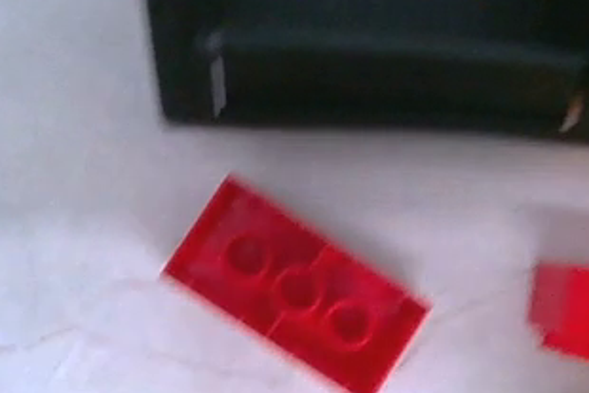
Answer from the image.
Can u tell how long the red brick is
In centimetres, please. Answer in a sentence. My estimate is 6.4 centimetres.
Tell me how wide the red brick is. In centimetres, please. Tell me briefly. roughly 3.0 centimetres
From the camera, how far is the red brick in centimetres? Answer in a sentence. I'd say 19.6 centimetres.
